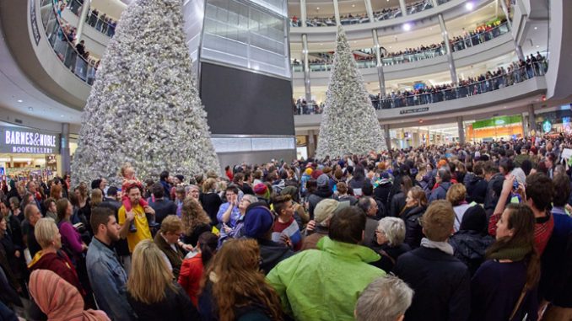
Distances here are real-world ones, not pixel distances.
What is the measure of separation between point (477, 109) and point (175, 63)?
24.2 m

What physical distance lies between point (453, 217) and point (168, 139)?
7892mm

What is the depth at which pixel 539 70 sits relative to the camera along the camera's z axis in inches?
783

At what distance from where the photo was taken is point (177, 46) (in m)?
10.1

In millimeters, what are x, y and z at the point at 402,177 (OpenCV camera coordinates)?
(2194, 319, 7285)

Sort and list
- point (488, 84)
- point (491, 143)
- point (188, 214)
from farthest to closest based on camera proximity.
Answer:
point (488, 84) → point (491, 143) → point (188, 214)

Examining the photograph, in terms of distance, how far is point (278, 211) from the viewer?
13.1 ft

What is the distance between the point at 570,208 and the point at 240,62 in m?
14.0

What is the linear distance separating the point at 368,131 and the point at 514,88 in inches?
408

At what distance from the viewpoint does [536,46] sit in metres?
25.8

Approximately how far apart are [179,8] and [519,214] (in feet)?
32.6

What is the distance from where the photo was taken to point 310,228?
12.8 ft

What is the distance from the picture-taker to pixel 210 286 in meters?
2.71

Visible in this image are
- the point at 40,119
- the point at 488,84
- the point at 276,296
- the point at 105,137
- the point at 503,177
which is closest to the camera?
the point at 276,296

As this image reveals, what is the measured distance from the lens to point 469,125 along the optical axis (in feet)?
109

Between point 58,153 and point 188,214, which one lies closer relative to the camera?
point 188,214

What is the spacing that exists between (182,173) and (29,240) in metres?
4.78

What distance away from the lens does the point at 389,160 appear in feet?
43.8

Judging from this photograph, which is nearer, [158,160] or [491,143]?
[158,160]

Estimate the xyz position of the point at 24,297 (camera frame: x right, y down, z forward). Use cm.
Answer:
(-341, 179, 502)

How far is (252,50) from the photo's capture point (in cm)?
1734

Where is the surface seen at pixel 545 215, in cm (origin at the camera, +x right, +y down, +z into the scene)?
(218, 46, 323)

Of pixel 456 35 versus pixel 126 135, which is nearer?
pixel 126 135
